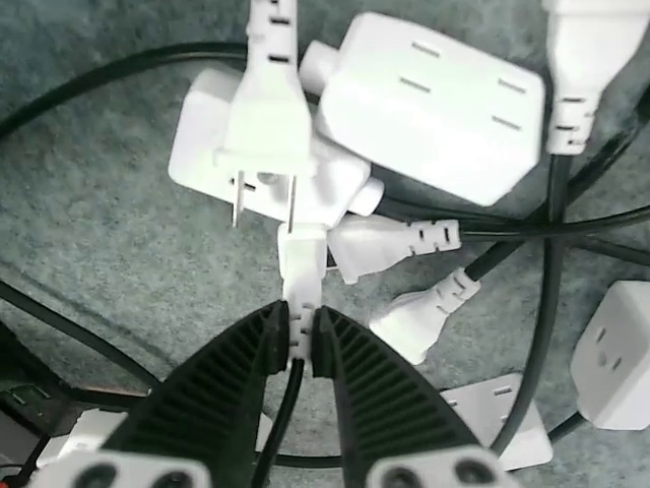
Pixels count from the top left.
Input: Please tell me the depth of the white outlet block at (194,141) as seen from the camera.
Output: 11.6 cm.
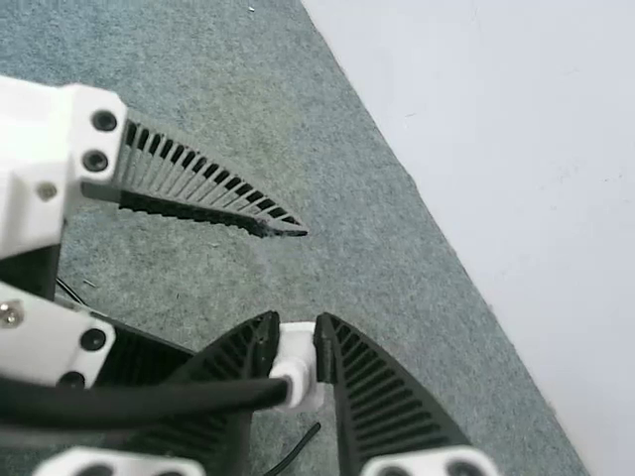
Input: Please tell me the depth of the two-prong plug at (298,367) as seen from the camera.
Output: 10.5 cm.
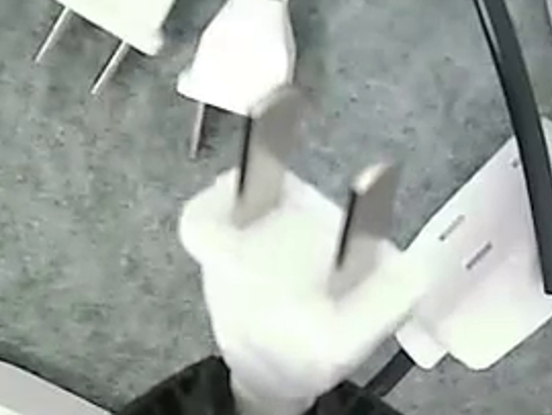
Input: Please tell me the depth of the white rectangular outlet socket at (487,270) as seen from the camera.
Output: 19.3 cm.
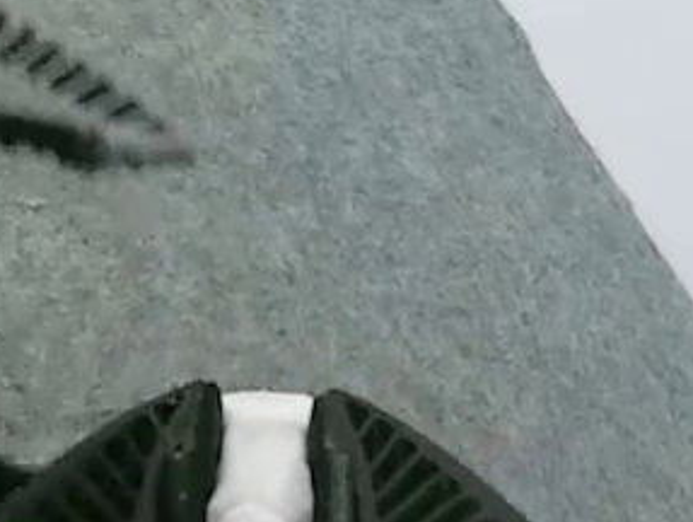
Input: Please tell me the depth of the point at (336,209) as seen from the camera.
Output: 41.8 cm.
